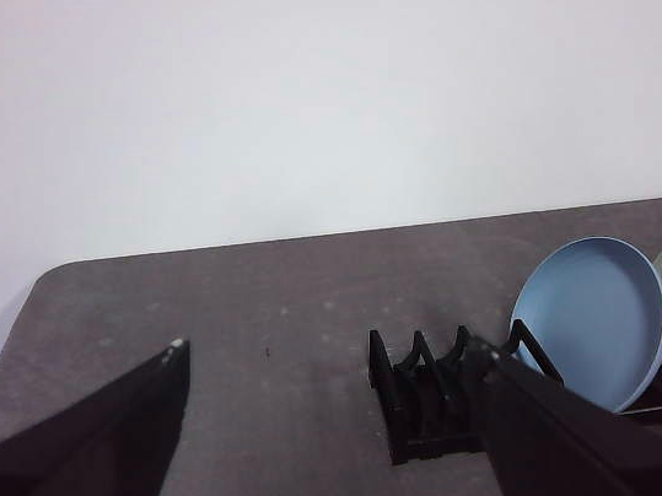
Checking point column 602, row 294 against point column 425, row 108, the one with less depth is point column 602, row 294.
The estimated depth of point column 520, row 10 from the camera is 81.3cm.
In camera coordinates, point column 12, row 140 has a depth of 79.1cm.
